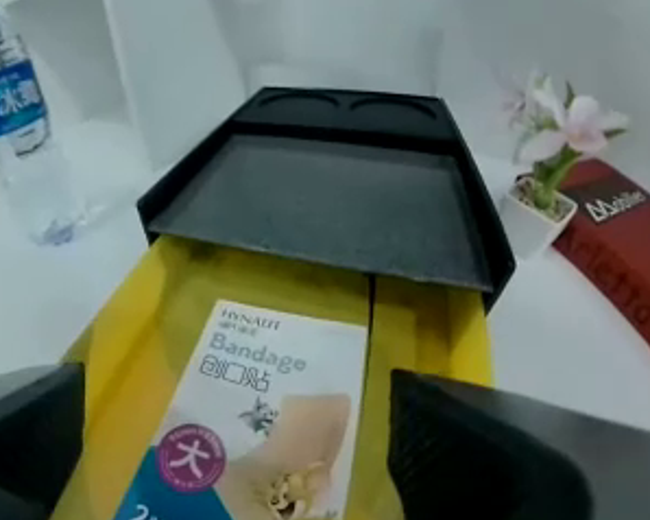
Query: How much distance separates the camera from the yellow container at [435, 339] in cm? Just the number.
Result: 21.1
Query: How far into the scene is the bandage package at [238, 448], counting from the camera in cm? Just the number.
Result: 14.0
Query: Which of these two is further from the camera: the point at [258, 175], the point at [374, 374]?
Result: point at [258, 175]
Query: Could you estimate how far the point at [489, 416] is from the camera in cm? Just the number.
Result: 8.7
Query: I need to know if the point at [347, 182] is closer than 40 cm to the camera. True or false?
Result: true
